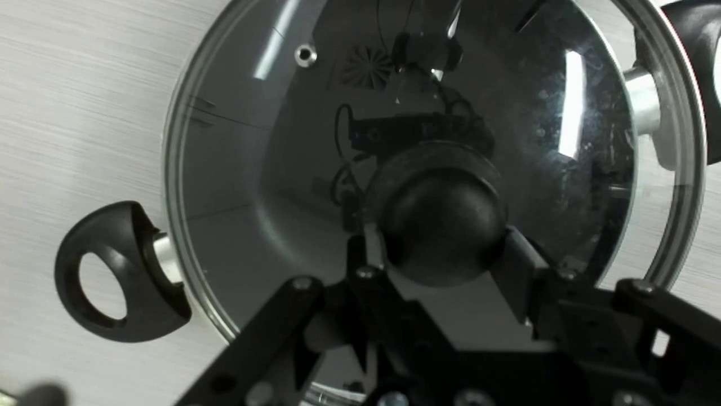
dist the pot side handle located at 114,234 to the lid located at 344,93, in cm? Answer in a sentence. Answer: Measured in 3D, the distance from the pot side handle located at 114,234 to the lid located at 344,93 is 15.7 cm.
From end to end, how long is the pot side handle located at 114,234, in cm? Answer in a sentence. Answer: The span of the pot side handle located at 114,234 along its longest direction is 8.3 cm.
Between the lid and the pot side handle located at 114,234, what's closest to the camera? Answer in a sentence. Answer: In this photo, of the lid and the pot side handle located at 114,234, the one closer to the camera is the lid.
